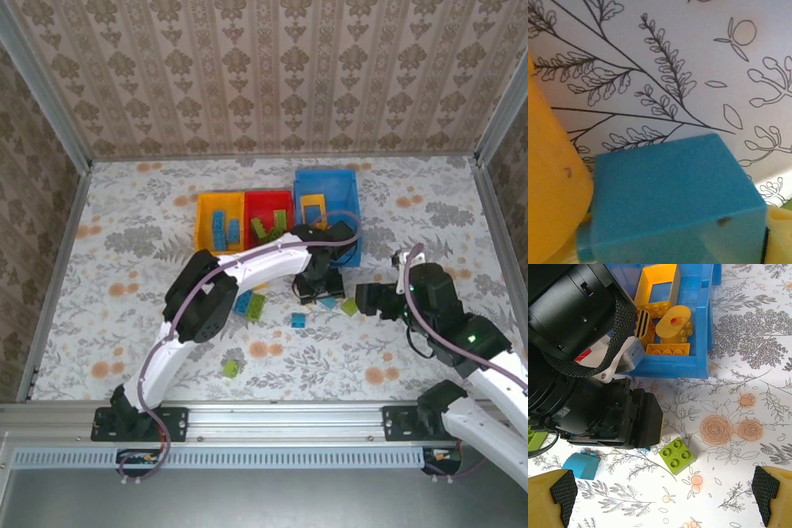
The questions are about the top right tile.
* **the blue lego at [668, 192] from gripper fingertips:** 3.1 centimeters
